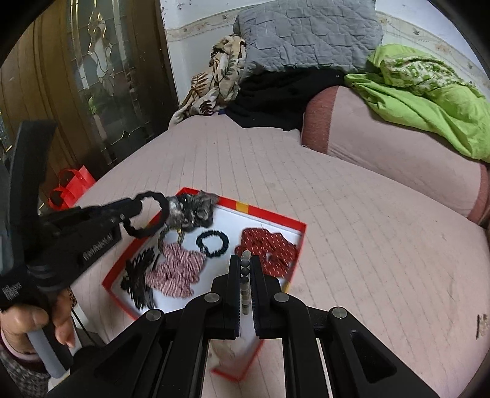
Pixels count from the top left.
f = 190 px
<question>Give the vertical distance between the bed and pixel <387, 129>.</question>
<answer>12.6 cm</answer>
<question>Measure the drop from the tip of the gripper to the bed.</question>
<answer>15.7 cm</answer>
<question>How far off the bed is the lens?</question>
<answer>27.6 cm</answer>
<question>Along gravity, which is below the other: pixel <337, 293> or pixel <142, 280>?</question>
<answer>Pixel <337, 293></answer>
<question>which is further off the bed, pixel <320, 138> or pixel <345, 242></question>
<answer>Pixel <320, 138></answer>
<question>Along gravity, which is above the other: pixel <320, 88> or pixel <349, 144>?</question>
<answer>Pixel <320, 88></answer>
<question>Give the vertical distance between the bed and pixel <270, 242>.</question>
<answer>3.3 cm</answer>
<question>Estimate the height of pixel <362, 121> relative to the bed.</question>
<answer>12.0 cm</answer>
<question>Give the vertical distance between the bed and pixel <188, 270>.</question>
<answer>3.4 cm</answer>
